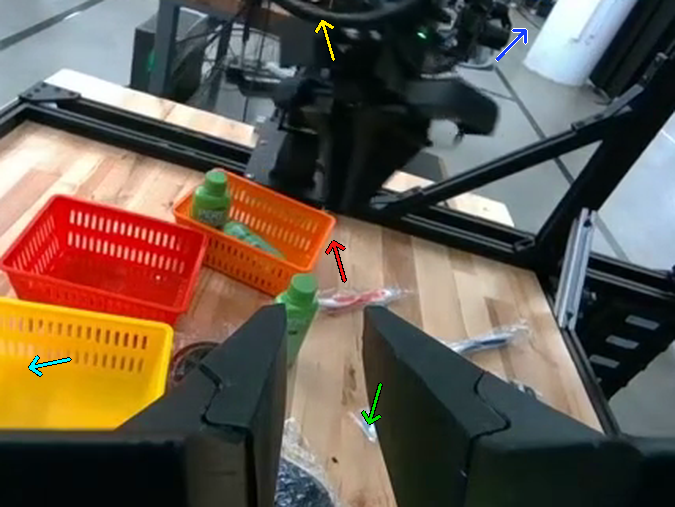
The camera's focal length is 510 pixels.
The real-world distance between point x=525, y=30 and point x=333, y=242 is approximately 5658 mm.
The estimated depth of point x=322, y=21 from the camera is 312 mm.
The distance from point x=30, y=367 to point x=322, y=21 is 328 mm.
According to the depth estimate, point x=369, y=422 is 447 mm from the camera.
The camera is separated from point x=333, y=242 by 639 mm.
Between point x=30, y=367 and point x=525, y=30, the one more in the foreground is point x=30, y=367.
